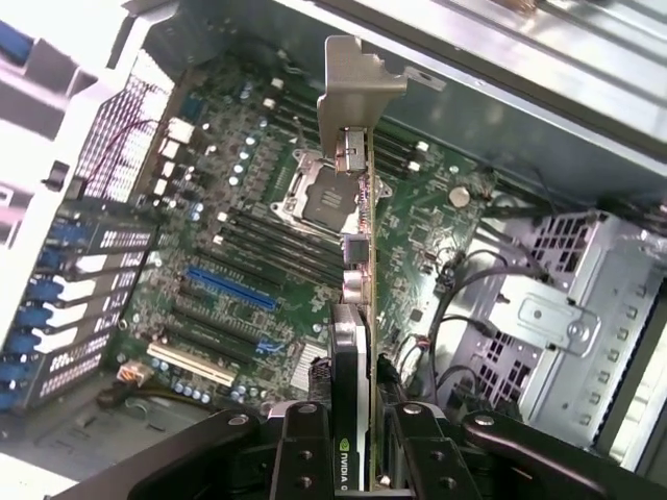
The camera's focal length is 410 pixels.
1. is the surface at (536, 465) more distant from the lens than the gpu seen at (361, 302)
no
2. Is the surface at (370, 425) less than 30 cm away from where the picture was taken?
yes
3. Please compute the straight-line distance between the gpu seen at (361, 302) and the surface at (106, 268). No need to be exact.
26 cm or so.
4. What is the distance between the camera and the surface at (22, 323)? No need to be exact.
Around 27 cm.
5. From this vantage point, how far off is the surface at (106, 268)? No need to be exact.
Estimated at 33 cm.
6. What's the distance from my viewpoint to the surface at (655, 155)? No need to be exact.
Looks like 26 cm.
